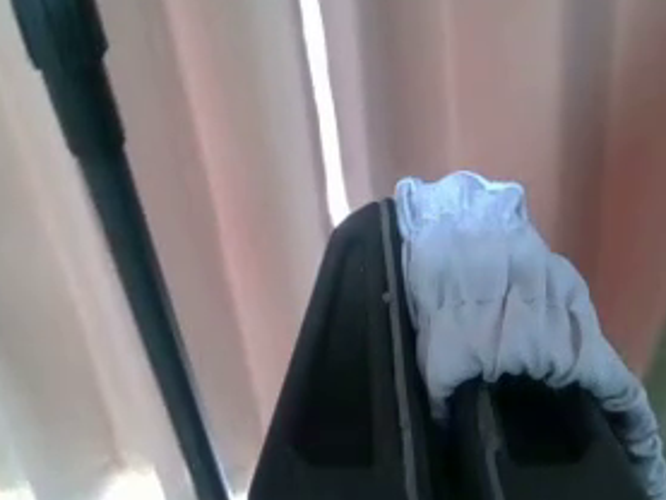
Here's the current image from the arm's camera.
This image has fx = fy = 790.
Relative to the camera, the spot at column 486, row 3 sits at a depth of 577mm.
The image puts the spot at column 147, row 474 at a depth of 1035mm.
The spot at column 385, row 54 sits 591mm from the camera.
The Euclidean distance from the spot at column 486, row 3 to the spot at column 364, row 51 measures 97mm.
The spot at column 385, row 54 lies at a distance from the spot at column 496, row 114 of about 110mm.
